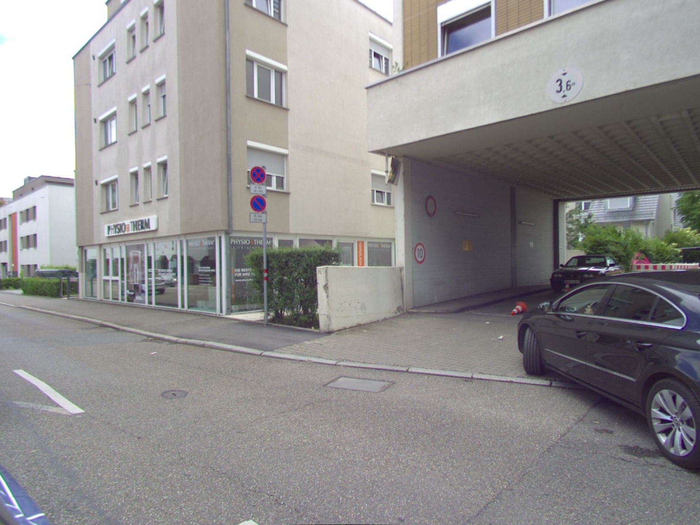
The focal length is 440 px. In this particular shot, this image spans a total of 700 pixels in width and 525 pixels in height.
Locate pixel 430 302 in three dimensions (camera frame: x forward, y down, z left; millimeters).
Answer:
(12045, 1056, -2227)

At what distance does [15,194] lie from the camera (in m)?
56.1

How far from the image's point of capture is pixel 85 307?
680 inches

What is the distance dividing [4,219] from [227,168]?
57539mm

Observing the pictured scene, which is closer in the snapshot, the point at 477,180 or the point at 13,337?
the point at 13,337

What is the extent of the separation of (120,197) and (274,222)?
26.5 ft

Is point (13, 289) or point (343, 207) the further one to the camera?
point (13, 289)

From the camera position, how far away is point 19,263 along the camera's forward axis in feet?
162

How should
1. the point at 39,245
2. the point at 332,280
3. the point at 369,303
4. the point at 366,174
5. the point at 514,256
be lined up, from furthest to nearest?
1. the point at 39,245
2. the point at 366,174
3. the point at 514,256
4. the point at 369,303
5. the point at 332,280

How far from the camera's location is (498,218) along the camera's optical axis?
50.4ft

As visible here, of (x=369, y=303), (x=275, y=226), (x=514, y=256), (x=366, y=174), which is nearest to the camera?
(x=369, y=303)

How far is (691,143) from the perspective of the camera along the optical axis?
1069 centimetres

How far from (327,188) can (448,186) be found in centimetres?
488

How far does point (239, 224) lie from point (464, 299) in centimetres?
710

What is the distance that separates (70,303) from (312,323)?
14.9 m

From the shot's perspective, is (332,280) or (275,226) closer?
(332,280)

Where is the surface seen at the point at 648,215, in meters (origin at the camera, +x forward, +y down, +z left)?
(39.57, -4.06, -26.89)

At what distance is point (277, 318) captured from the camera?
35.8ft

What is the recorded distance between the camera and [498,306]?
492 inches

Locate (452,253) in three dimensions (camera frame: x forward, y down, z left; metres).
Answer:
(12.95, -0.27, -3.03)

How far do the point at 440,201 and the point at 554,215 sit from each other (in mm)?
10067

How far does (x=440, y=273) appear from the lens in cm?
1247

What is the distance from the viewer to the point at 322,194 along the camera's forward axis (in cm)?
1581
